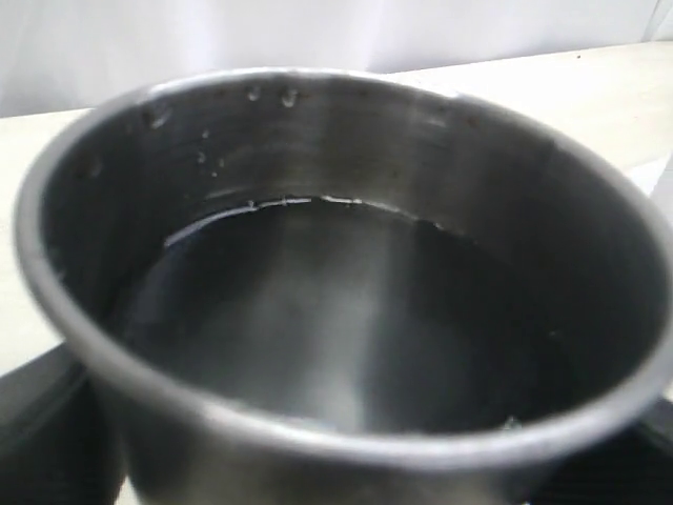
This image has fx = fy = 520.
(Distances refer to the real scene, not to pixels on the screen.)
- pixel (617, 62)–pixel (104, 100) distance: 59.8cm
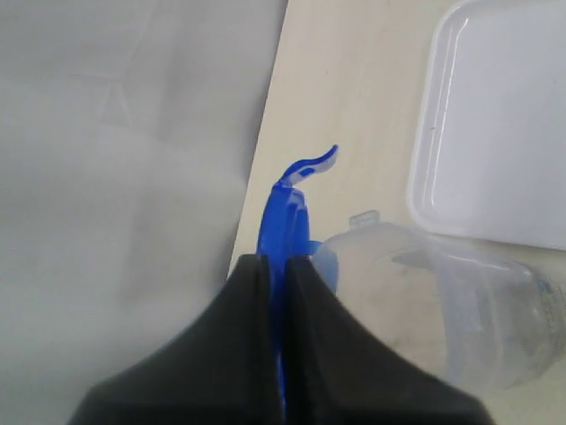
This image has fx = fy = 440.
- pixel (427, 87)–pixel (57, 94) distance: 34.6cm
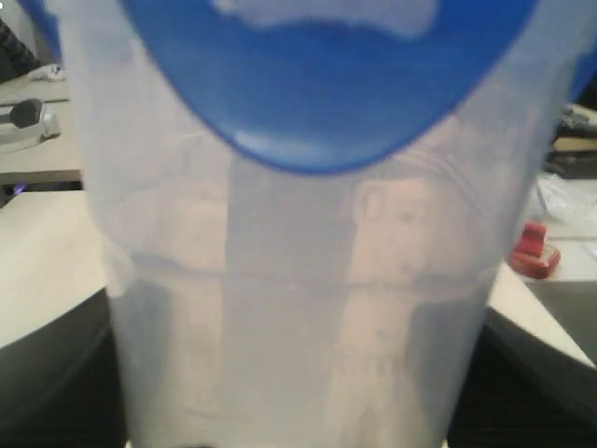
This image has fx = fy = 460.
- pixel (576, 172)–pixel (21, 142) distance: 113.4cm
